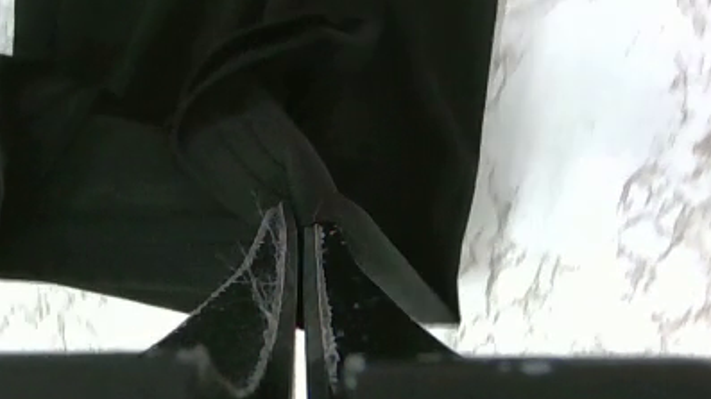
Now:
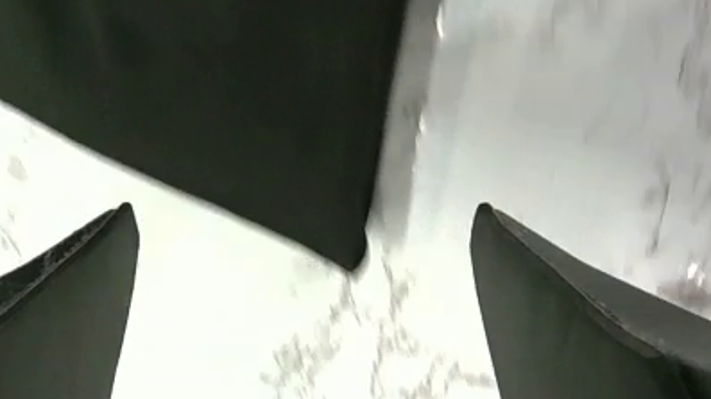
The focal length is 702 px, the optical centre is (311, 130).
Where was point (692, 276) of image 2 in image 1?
out of view
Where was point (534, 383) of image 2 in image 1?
on the gripper
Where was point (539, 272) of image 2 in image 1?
on the gripper
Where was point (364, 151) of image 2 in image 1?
[472, 96]
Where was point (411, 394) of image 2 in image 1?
[522, 301]
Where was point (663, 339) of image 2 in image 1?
on the gripper
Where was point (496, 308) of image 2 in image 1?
on the gripper
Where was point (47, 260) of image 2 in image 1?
on the gripper
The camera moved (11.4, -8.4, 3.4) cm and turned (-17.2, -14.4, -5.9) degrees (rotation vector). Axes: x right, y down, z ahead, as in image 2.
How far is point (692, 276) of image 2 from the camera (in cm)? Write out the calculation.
Match in image 1: out of view, so can't triangulate
Depth ≈ 16.4 cm
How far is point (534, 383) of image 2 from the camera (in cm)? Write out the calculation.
Match in image 1: it moves with the camera, so can't triangulate
Depth ≈ 10.9 cm
